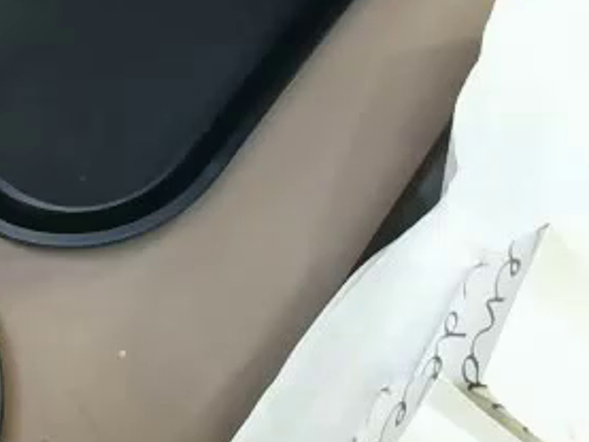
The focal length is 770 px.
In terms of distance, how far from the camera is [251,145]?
261 millimetres

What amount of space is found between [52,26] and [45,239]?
3.03 inches

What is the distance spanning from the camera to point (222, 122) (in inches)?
10.20

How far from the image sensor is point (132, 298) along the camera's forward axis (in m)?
0.244

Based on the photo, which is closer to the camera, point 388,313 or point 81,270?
point 388,313

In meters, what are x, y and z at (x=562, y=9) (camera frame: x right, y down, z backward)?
(0.091, -0.072, -0.245)

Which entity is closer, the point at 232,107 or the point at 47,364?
the point at 47,364

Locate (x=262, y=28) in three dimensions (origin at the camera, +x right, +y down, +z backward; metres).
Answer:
(-0.011, -0.069, -0.270)

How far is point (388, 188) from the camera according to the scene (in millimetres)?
266

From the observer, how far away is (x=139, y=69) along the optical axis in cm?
26.0

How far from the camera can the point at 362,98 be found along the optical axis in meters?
0.270

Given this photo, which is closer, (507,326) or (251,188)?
(507,326)

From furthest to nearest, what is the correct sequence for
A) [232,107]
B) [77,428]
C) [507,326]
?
[232,107] > [77,428] > [507,326]

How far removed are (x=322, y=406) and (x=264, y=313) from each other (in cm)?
5.0

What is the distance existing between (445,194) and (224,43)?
0.098 m

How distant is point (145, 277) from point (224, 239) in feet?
0.094

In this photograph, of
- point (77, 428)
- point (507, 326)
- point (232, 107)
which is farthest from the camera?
point (232, 107)

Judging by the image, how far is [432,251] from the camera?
8.69 inches

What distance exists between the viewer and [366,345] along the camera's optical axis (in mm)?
213

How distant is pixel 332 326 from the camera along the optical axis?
0.211m

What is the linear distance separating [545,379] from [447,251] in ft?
0.155

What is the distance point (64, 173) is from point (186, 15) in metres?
0.071

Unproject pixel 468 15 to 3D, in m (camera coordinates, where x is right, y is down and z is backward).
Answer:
(0.067, -0.079, -0.285)
